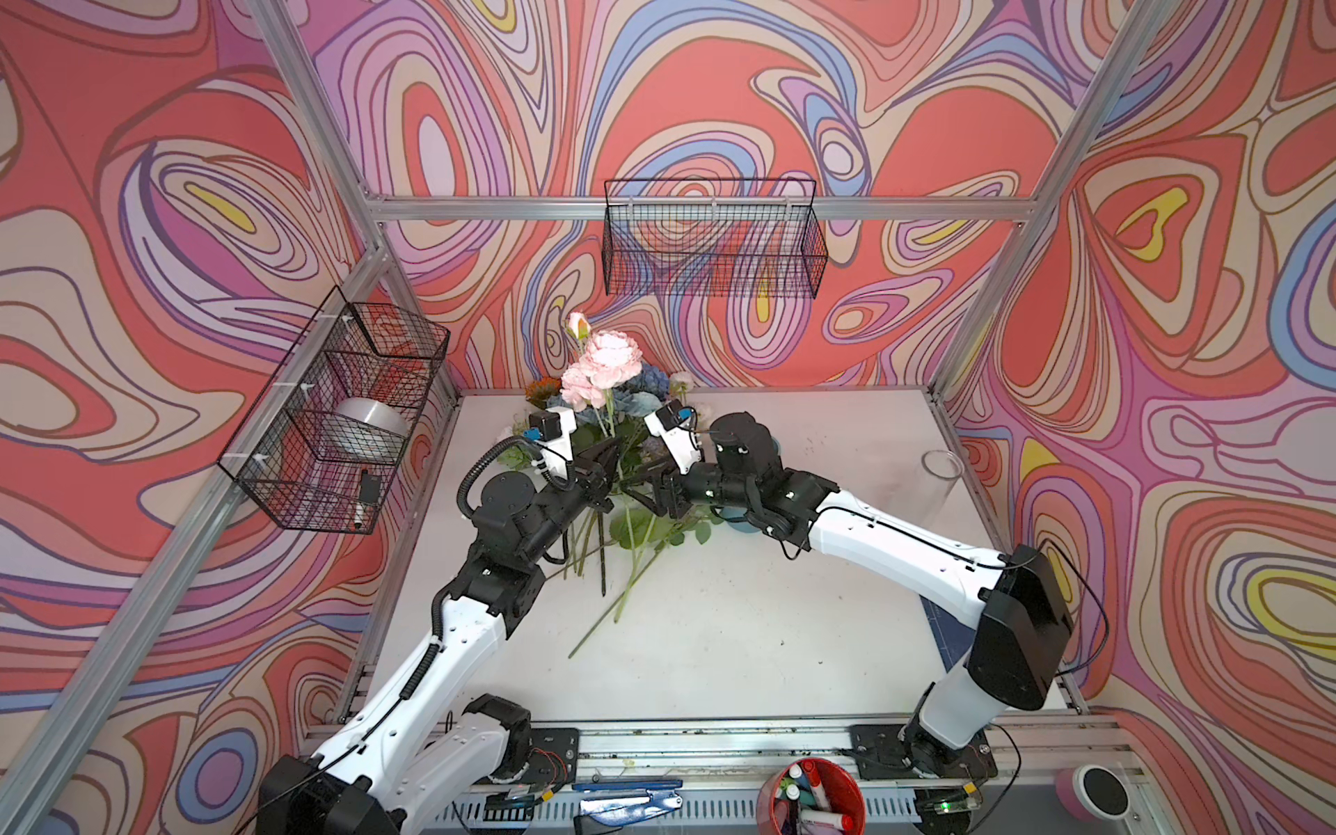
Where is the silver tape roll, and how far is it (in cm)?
(378, 431), 71.2 cm
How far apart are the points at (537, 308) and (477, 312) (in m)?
0.130
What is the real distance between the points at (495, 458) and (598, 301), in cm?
68.4
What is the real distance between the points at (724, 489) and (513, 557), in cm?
26.4
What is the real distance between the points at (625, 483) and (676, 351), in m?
0.572
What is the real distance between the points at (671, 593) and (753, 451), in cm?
44.4
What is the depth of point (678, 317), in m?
1.141
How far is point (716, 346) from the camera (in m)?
1.200
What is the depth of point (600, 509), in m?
0.652
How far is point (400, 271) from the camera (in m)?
1.006
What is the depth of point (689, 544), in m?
0.976
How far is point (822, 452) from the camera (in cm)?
113.9
